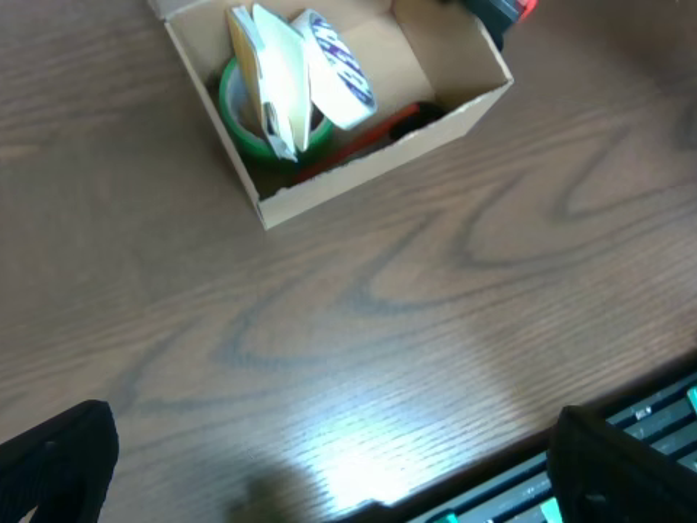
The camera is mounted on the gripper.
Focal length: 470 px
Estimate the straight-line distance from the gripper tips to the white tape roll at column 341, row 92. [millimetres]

around 277 mm

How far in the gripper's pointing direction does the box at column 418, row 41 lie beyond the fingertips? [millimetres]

around 371 mm

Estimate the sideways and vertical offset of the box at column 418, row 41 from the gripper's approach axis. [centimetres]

7.5 cm right, 6.5 cm up

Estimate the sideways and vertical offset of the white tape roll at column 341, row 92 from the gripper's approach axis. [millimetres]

8 mm right, 34 mm up

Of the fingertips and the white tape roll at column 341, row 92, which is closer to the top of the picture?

the white tape roll at column 341, row 92

